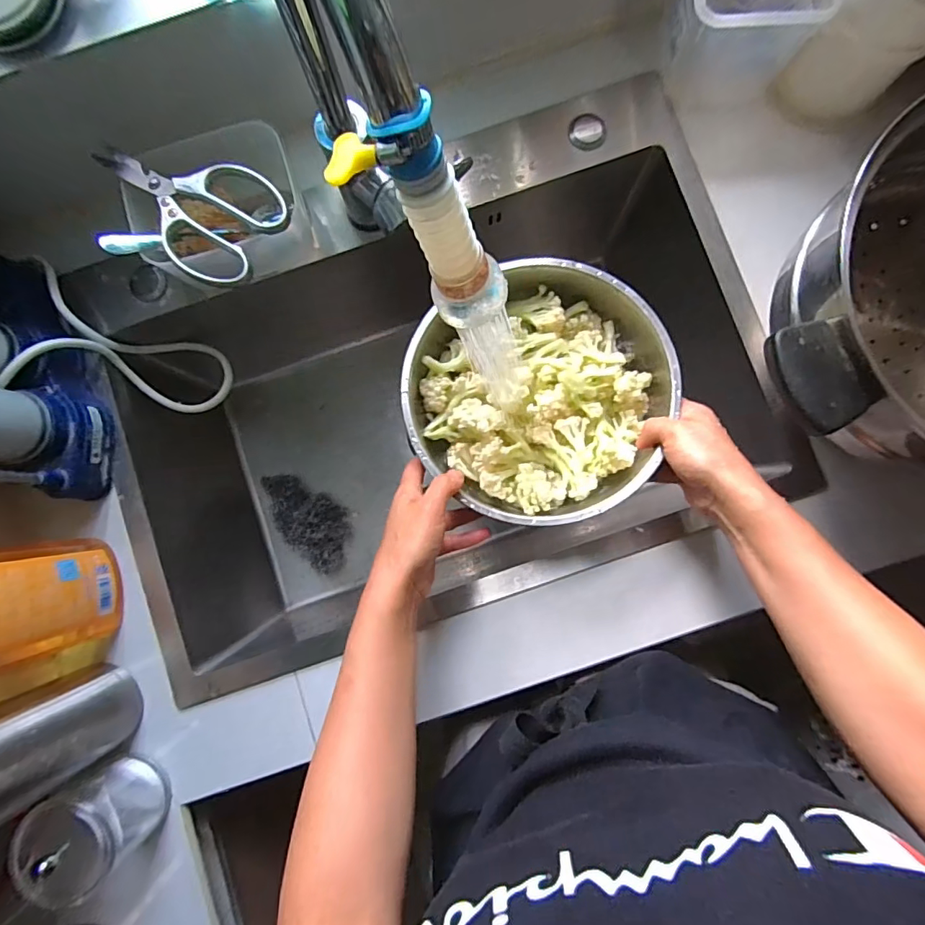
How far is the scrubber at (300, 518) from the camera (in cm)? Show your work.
Opposite edges: (260, 479), (345, 558)
True span parallel to the image plane ≈ 15.9 cm
Span in the image = √((345 - 260)² + (558 - 479)²) = 116 px
Focal length ≈ 500 px
Distance = focal length × true span / span in the image = 500 × 15.9 / 116 = 68.5 cm
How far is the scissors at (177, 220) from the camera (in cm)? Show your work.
Opposite edges: (92, 155), (250, 275)
True span parallel to the image plane ≈ 17.0 cm
Span in the image = √((250 - 92)² + (275 - 155)²) = 198 px
Distance = focal length × true span / span in the image = 500 × 17.0 / 198 = 42.9 cm
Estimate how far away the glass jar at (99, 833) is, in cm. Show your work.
Opposite edges: (17, 893), (153, 764)
True span parallel to the image plane ≈ 15.8 cm
Span in the image = √((153 - 17)² + (893 - 764)²) = 187 px
Distance = focal length × true span / span in the image = 500 × 15.8 / 187 = 42.2 cm
